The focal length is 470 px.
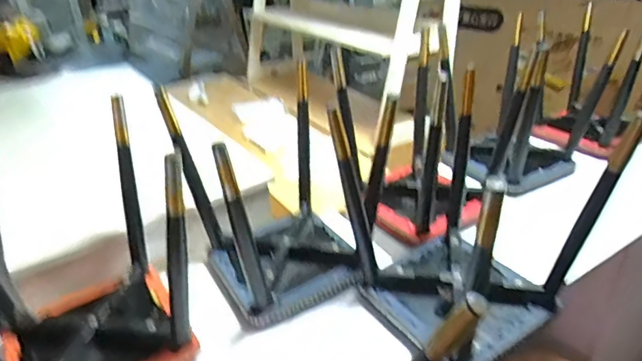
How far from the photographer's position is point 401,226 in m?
1.141

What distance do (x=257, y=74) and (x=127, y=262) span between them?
165.7 centimetres

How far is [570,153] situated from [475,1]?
5.007 feet

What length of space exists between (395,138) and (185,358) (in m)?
1.102

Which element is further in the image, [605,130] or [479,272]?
[605,130]

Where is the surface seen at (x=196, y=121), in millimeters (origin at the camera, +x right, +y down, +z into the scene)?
(-391, -185, 1470)

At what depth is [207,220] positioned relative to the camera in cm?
106.5

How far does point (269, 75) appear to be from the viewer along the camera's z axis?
253.5 centimetres

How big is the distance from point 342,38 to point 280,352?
1.201 m

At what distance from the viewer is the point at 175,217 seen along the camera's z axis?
682 millimetres

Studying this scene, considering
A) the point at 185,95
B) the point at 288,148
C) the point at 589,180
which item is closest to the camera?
the point at 589,180

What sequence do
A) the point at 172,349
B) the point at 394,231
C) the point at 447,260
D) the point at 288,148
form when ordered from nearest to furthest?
the point at 172,349 < the point at 447,260 < the point at 394,231 < the point at 288,148

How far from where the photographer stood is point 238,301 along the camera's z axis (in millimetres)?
967

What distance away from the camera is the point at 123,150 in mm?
926

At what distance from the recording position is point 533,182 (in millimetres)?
1262

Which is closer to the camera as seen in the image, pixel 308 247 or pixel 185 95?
pixel 308 247

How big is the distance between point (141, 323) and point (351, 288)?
408mm

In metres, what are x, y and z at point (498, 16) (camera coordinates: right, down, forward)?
(0.937, -0.861, 2.466)

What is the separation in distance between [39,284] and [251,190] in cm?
50.7

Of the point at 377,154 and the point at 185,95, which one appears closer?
the point at 377,154

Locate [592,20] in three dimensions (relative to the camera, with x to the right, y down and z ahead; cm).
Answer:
(96.3, -56.6, 166.1)

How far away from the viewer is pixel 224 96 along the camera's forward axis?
2.324 metres

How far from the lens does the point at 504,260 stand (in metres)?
1.663
